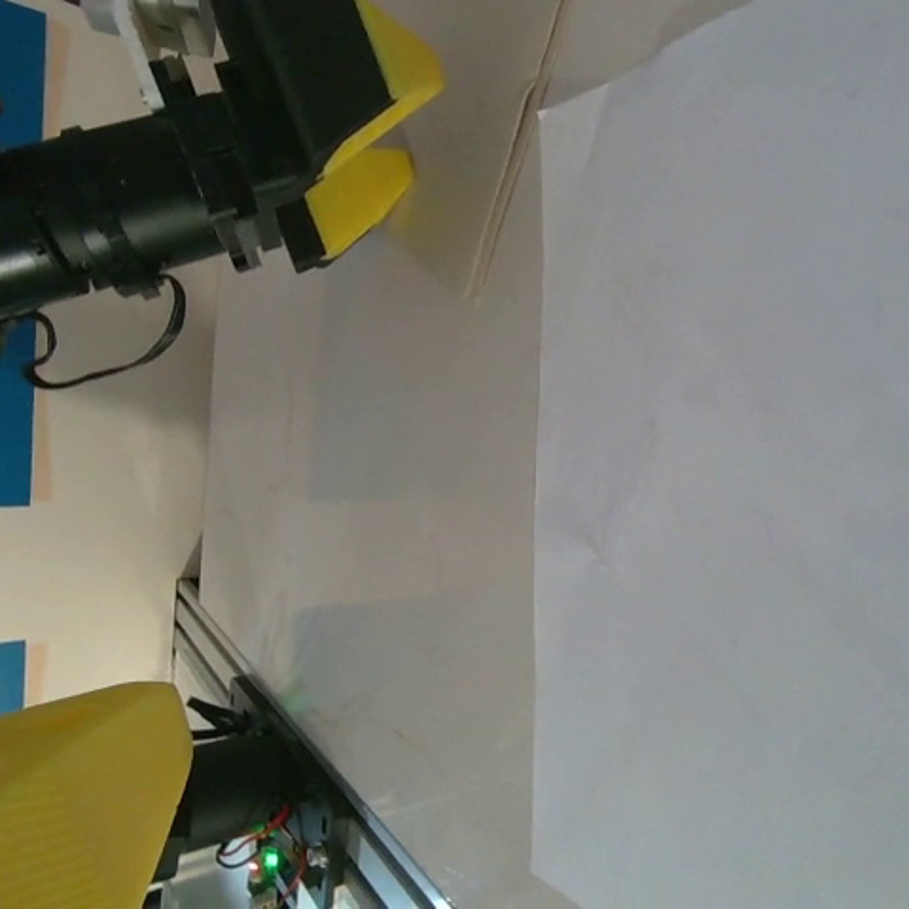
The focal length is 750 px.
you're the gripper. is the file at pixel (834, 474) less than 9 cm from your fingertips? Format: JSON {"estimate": false}
